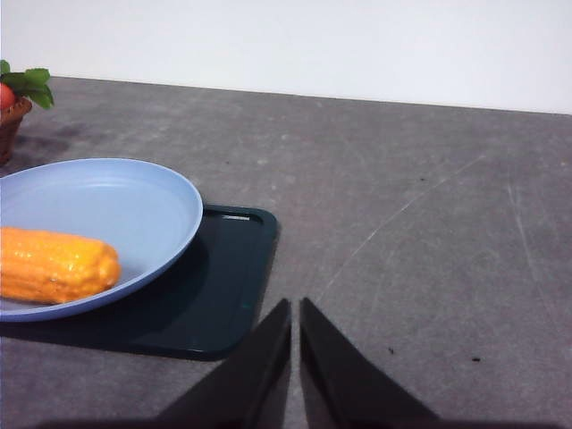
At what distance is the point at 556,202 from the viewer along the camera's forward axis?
1.416ft

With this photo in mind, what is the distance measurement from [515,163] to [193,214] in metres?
0.409

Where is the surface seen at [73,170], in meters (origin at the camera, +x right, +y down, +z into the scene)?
(-0.210, -0.041, 0.387)

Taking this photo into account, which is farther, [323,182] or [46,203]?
[323,182]

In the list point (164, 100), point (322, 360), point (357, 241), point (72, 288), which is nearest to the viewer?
point (322, 360)

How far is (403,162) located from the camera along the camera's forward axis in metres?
0.500

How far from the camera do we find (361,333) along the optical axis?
0.270 metres

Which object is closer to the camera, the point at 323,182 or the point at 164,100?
the point at 323,182

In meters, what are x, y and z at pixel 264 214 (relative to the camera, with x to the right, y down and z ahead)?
(-0.027, 0.002, 0.371)

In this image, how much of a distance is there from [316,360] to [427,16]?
0.671m

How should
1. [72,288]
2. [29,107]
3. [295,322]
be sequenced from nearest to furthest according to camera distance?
[72,288], [295,322], [29,107]

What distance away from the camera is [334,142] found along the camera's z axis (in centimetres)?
54.3

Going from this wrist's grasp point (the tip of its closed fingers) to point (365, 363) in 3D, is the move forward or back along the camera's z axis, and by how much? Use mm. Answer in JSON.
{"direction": "back", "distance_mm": 41}

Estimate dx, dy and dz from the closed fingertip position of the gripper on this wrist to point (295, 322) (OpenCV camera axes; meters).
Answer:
(0.001, 0.045, 0.153)

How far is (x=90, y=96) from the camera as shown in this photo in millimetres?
660

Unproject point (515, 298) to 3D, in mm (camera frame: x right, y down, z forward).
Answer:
(167, 64, 304)

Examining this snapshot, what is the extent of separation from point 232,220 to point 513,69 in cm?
55.6

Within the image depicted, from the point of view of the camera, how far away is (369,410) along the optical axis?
0.220ft

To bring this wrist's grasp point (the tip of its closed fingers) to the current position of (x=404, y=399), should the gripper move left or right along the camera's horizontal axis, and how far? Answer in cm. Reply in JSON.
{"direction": "right", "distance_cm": 1.8}

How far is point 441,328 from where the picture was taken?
0.906 ft

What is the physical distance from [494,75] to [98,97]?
2.122 feet

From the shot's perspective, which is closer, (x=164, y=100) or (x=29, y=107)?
(x=29, y=107)

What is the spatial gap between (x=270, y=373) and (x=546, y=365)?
24.6cm

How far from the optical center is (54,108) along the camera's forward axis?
60.2 centimetres

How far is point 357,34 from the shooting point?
652 mm

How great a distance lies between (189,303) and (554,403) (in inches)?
9.17

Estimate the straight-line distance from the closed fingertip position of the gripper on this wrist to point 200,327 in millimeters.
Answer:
159
